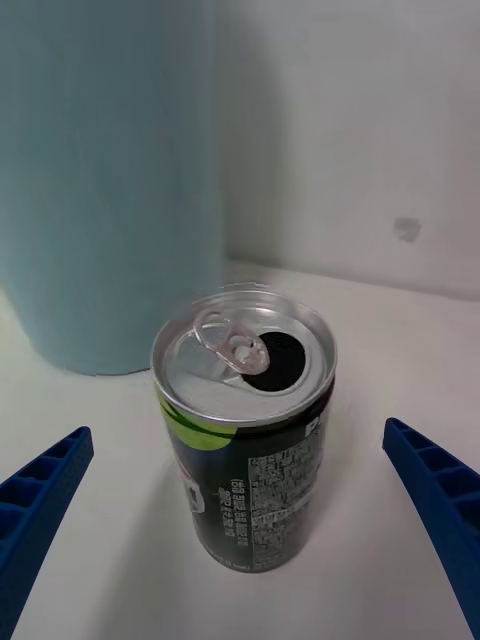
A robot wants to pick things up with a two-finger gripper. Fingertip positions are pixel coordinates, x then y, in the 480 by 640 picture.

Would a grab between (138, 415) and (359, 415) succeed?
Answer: Yes

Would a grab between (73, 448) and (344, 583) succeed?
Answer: No

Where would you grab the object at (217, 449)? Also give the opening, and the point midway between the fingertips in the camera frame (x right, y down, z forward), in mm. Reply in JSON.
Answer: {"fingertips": [[133, 416], [363, 406]], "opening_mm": 76, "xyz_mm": [4, 29, 130]}

